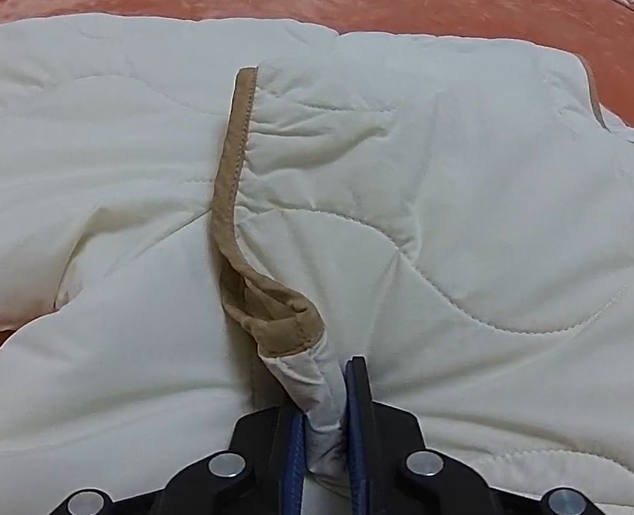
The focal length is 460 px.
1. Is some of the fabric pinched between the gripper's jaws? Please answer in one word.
Yes
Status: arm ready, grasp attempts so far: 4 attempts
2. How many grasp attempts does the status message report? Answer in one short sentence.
The status message reports 4 attempts.
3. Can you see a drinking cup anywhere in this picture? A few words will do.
No, no cup in view.
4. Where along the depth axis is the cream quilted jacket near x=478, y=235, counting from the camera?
12.5 centimetres
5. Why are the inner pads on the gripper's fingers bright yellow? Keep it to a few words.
They're blue, not yellow.
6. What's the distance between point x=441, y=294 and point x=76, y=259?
9.8 centimetres
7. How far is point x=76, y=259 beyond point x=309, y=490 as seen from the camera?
2.5 centimetres
